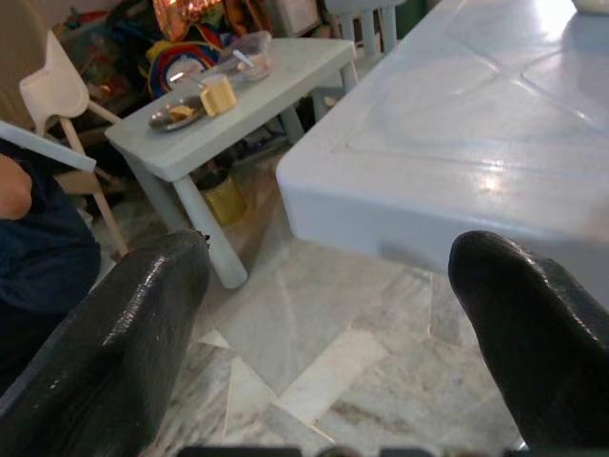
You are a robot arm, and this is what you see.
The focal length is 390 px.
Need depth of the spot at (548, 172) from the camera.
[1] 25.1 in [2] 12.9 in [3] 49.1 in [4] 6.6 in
4
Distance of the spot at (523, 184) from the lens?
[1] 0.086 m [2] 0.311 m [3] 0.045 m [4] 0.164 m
4
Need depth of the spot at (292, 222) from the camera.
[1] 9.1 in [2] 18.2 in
1
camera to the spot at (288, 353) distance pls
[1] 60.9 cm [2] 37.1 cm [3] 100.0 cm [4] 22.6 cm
3
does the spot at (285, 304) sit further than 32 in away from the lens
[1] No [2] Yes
2
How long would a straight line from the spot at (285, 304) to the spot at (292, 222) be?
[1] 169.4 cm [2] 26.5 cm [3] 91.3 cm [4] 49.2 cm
3
